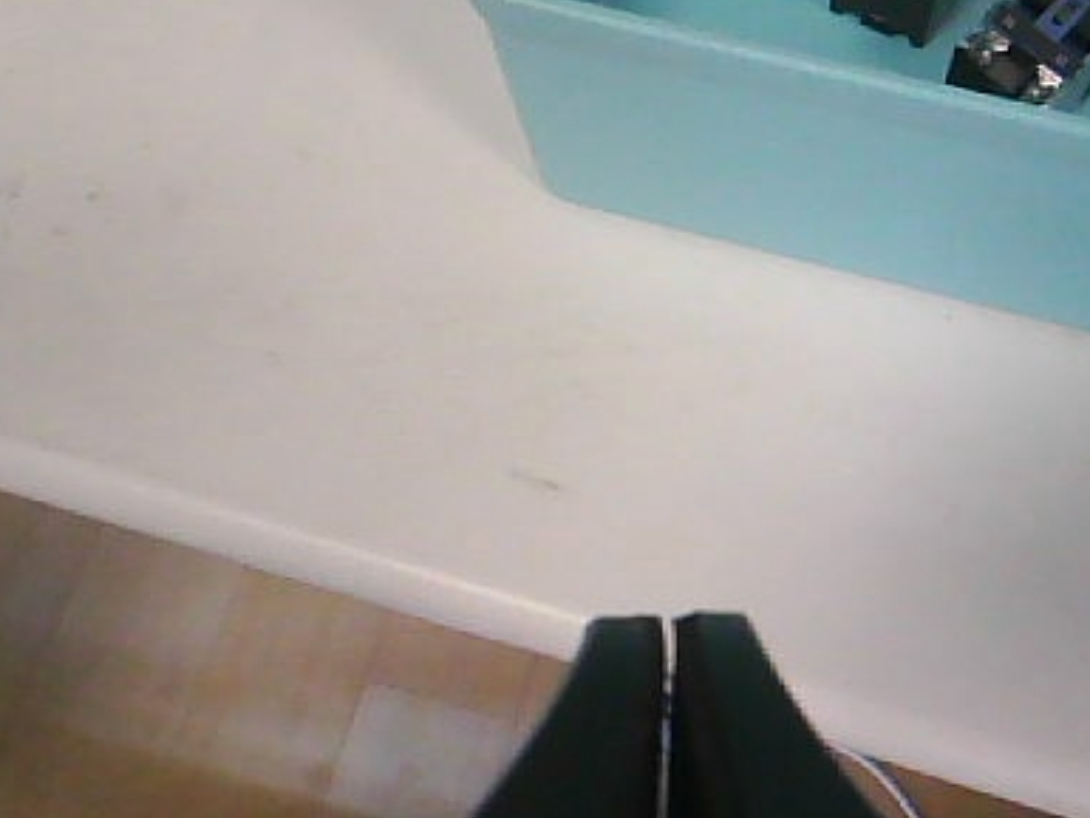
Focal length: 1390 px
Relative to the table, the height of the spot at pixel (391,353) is 0.0 inches.
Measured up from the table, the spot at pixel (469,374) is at 0.0 inches.
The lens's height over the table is 13.4 inches.
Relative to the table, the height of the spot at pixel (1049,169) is 3.4 inches.
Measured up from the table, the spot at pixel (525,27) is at 3.6 inches.
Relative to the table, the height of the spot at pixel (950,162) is 3.1 inches.
